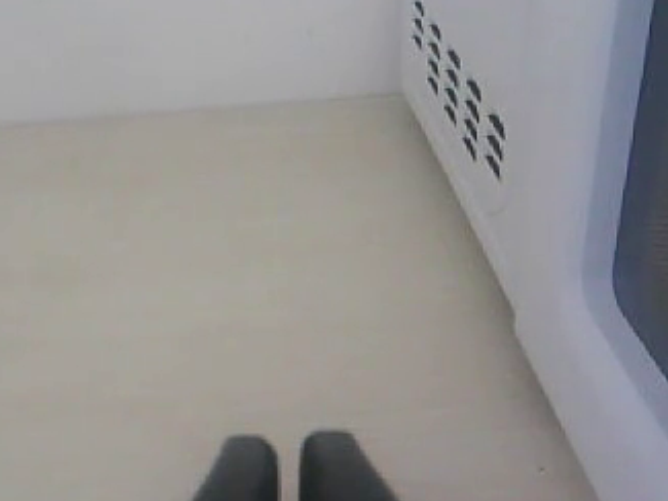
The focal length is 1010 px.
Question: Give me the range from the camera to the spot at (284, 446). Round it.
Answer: 11 cm

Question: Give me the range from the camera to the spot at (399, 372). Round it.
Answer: 44 cm

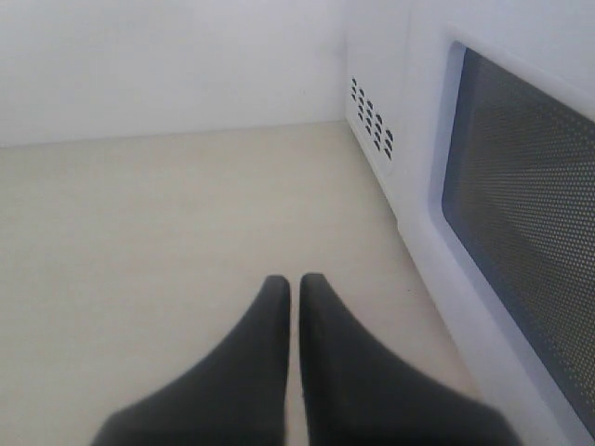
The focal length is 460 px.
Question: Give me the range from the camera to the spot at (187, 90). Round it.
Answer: 62 cm

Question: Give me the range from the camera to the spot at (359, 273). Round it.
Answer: 40 cm

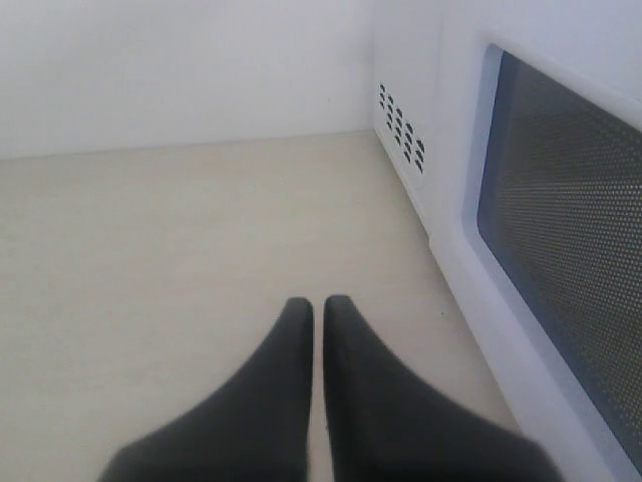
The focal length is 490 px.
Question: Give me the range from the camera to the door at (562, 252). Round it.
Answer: 24 cm

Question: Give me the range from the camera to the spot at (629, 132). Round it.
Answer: 18 cm

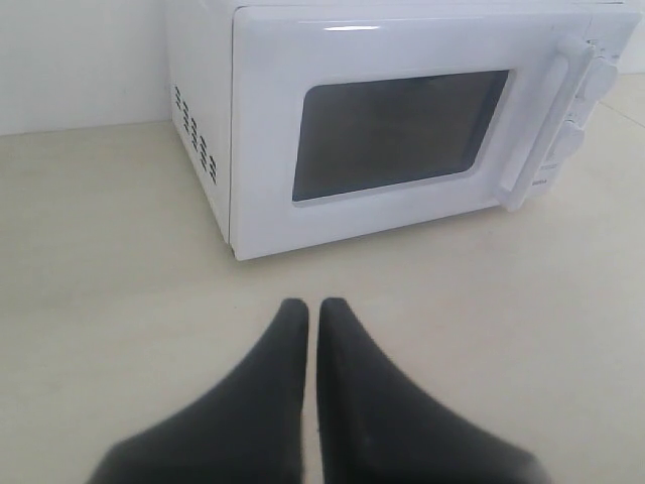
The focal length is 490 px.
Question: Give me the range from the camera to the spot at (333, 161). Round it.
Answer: 47 cm

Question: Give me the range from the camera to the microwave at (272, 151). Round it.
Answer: 42 cm

